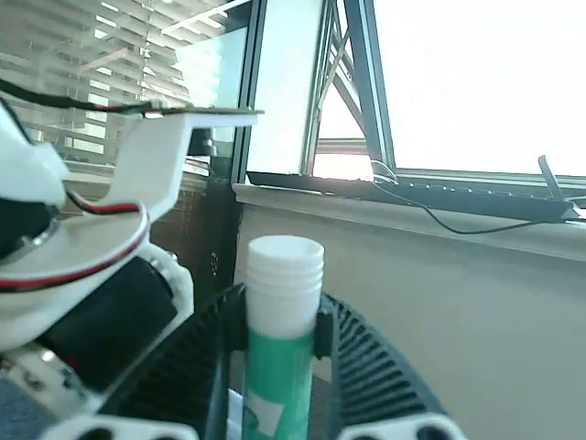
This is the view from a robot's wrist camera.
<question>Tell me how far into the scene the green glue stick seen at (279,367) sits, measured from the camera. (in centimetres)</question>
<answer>That's 11.1 centimetres.</answer>
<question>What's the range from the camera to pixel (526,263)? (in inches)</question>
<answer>Approximately 15.4 inches.</answer>
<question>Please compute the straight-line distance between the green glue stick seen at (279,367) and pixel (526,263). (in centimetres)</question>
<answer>Approximately 35.2 centimetres.</answer>
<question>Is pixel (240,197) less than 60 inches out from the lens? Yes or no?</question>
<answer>yes</answer>
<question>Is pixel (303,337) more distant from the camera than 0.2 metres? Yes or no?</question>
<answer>no</answer>
